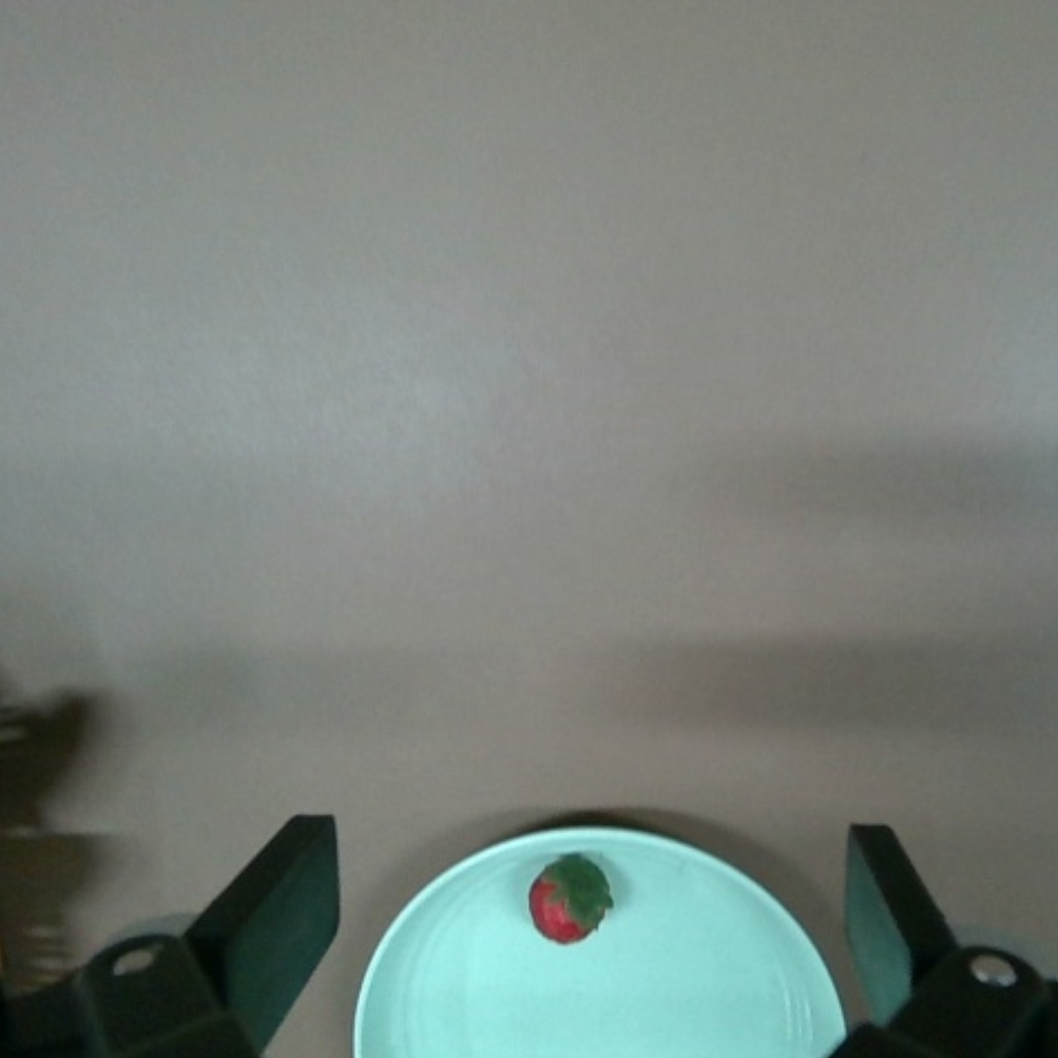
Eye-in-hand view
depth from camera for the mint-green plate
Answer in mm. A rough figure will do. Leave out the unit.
362

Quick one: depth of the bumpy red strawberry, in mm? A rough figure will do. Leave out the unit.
332

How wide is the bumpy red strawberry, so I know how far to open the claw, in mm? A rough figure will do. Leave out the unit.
32

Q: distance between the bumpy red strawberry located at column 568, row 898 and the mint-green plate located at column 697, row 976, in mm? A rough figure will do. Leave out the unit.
75

